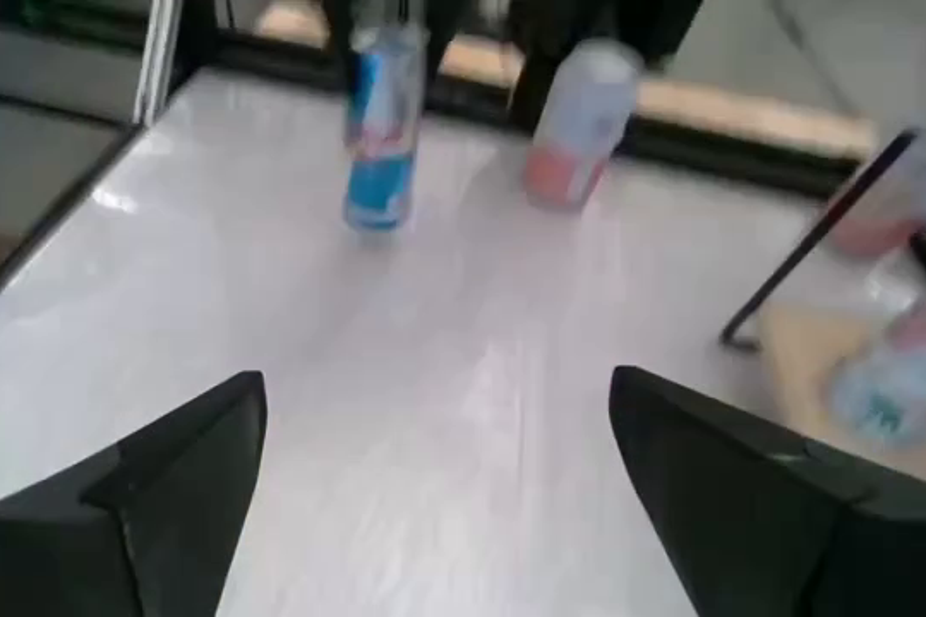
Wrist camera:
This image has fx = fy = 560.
To be in line with the can @ (592, 93), the fingertips should slide 14 centimeters to the right.
In tool coordinates, the vertical delta from the gripper's pointing axis to the can @ (592, 93) is 6 centimeters up.
